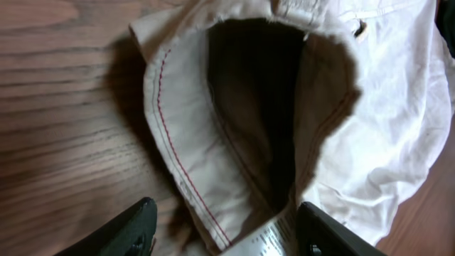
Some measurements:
How far does the hand need to go straight ahead to be even with the cloth near (x=379, y=75)? Reply in plain English.
Answer:
To be level with the cloth near (x=379, y=75), the gripper must still advance 19.4 centimetres.
In this wrist-cam shot, is the cloth near (x=379, y=75) right of the fingers?
Answer:
Yep
For the gripper to line up with the cloth near (x=379, y=75), what vertical move in the end effector's frame is needed? Reply in plain English.
Answer:
In the tool frame, the cloth near (x=379, y=75)'s up/down displacement from the approach line is 1.2 centimetres up.
